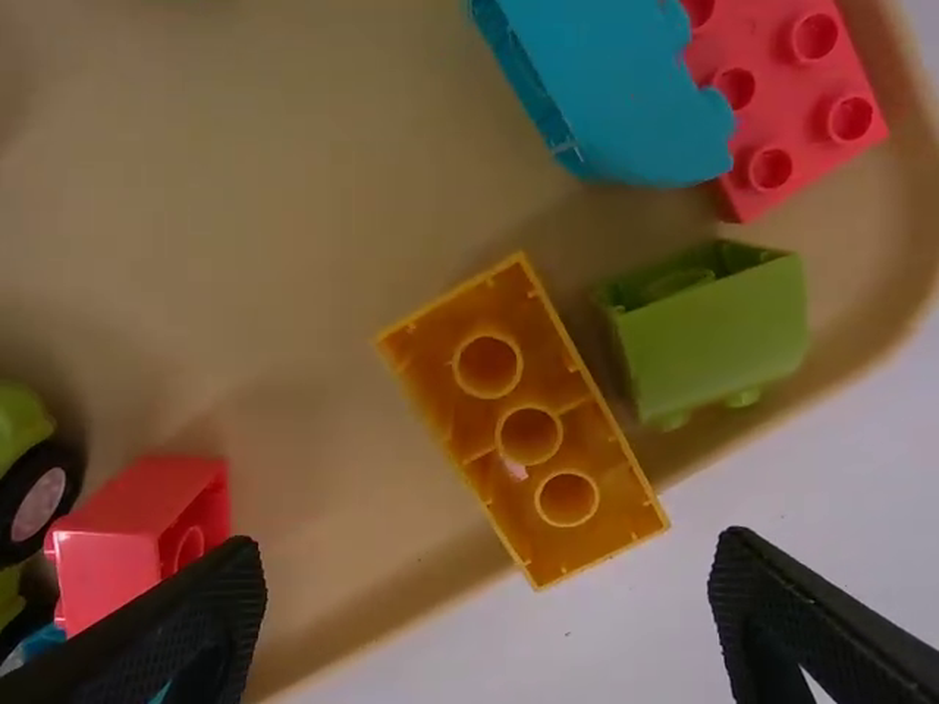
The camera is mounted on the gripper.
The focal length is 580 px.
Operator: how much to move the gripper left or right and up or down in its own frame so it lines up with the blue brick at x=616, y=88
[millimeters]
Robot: The in-plane displacement from the gripper axis to the blue brick at x=616, y=88 amounts to 20 millimeters right and 71 millimeters up.
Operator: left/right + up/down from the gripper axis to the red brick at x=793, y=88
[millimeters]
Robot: In the gripper frame, pointing the fingers straight at the red brick at x=793, y=88 calls for a shift of 58 millimeters right and 71 millimeters up.
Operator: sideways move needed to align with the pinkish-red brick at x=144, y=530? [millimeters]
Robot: Maybe 65 millimeters left.
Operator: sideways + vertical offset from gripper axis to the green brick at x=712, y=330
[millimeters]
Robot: Move the gripper 40 millimeters right and 33 millimeters up.
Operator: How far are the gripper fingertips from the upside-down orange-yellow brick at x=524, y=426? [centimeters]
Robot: I estimate 3.1 centimeters.
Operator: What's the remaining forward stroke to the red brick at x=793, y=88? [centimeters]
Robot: Approx. 4.7 centimeters.
